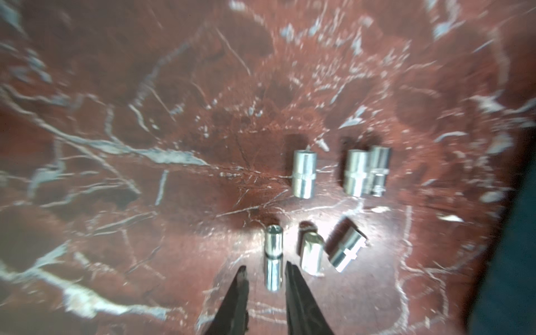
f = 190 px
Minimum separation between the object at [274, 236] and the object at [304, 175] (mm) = 22
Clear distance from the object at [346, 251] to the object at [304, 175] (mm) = 35
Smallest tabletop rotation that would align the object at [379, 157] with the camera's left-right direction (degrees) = 88
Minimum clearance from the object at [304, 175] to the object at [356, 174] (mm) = 18
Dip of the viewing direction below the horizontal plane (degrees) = 77
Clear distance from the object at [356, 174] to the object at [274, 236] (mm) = 42
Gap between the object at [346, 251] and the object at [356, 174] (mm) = 20
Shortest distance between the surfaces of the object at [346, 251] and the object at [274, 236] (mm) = 30
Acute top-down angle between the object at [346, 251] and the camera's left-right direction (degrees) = 57
